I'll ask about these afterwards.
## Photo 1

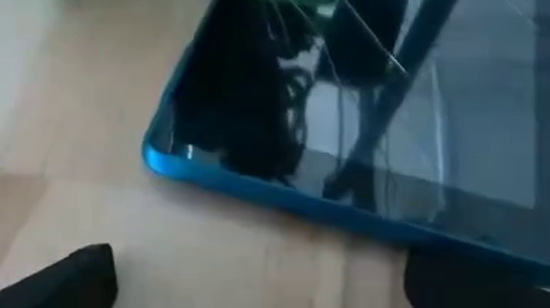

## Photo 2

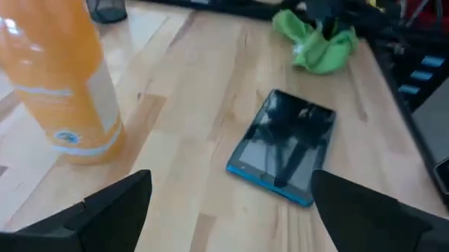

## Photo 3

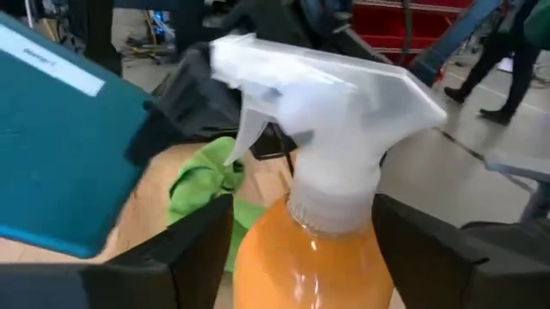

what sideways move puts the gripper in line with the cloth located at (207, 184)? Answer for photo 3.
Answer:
10.0 centimetres to the left
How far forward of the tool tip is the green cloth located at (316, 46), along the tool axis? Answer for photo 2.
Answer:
38.4 centimetres
